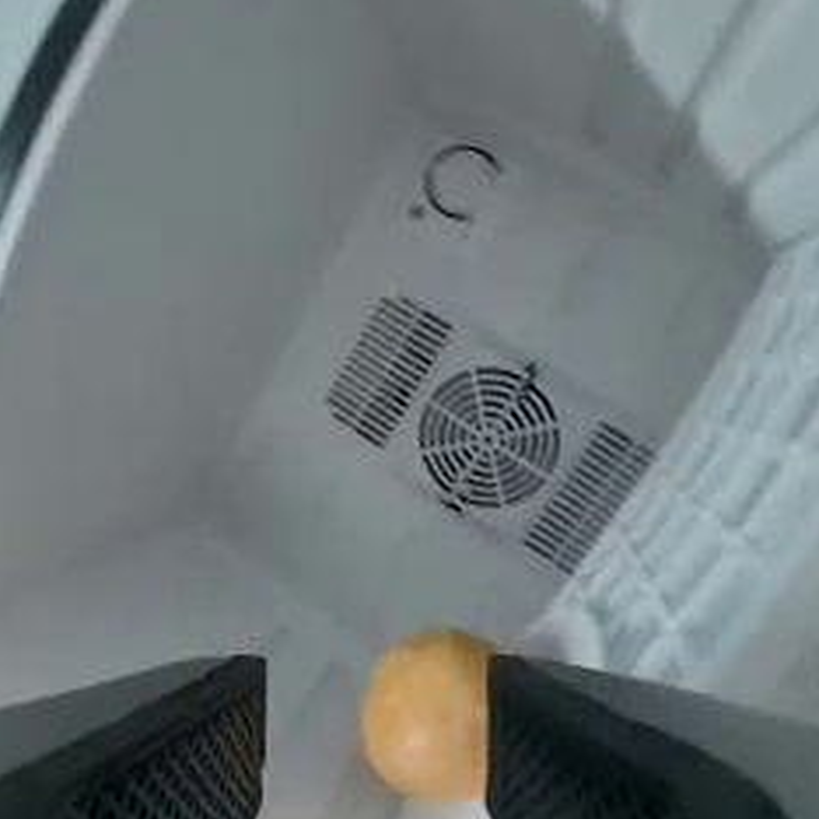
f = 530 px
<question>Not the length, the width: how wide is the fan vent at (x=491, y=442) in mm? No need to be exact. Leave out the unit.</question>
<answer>82</answer>
